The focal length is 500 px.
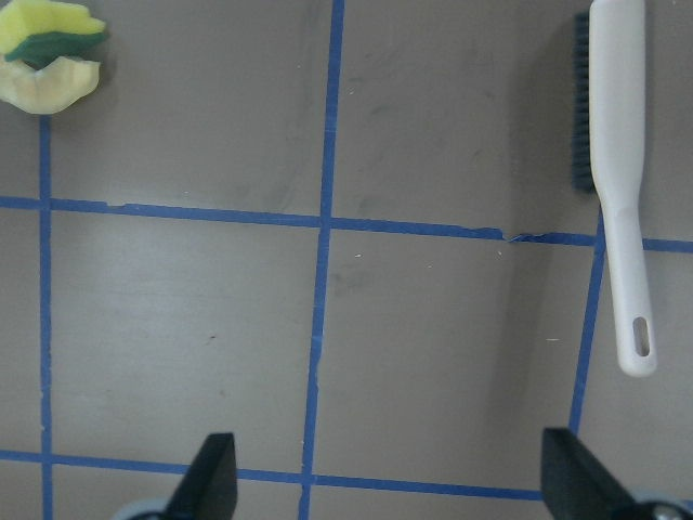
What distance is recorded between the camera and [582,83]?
40.9cm

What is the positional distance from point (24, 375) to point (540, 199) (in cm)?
49.0

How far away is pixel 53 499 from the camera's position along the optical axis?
477mm

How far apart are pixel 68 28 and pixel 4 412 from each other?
1.143ft

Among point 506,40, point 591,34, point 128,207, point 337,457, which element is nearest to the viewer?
point 591,34

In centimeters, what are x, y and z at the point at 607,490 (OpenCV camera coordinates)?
(5.7, 5.2, 11.1)

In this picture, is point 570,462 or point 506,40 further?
point 506,40

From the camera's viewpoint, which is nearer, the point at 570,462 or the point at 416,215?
the point at 570,462

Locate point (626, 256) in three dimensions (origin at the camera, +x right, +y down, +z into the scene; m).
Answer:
(0.200, 0.000, 0.365)

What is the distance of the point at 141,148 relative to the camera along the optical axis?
0.427 meters

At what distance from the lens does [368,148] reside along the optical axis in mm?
423

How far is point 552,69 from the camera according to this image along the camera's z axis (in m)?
0.411

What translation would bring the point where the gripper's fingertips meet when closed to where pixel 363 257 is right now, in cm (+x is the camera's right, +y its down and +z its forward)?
(-0.2, -5.9, 27.7)

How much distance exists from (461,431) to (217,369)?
0.230 metres

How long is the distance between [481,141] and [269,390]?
28.8cm

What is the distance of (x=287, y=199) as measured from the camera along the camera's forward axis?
431 mm

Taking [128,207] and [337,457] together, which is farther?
[337,457]

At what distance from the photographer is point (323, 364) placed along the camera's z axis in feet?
1.481

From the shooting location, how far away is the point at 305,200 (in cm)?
43.1

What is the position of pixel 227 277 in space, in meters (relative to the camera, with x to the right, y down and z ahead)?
(-0.110, 0.019, 0.442)

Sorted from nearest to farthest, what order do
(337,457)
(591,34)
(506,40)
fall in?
(591,34)
(506,40)
(337,457)

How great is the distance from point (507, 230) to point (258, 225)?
0.215m

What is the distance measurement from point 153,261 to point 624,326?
1.257ft

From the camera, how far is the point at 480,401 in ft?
1.487

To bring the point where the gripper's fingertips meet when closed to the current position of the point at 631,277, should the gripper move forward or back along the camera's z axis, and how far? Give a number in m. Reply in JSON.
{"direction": "forward", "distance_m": 0.203}

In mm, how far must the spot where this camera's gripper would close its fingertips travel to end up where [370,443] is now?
322

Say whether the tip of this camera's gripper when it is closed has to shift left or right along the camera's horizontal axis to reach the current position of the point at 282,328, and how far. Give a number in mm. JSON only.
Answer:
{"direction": "left", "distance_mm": 74}
